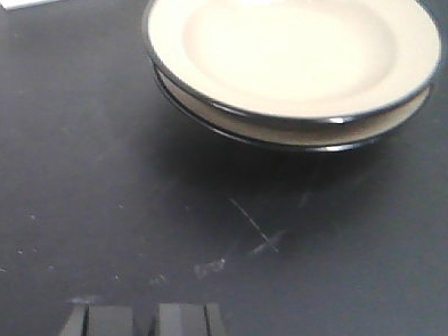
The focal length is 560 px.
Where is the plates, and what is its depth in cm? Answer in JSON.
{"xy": [292, 40], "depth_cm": 47.5}
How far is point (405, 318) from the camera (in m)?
0.36
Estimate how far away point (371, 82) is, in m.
0.42
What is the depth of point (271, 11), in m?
0.50
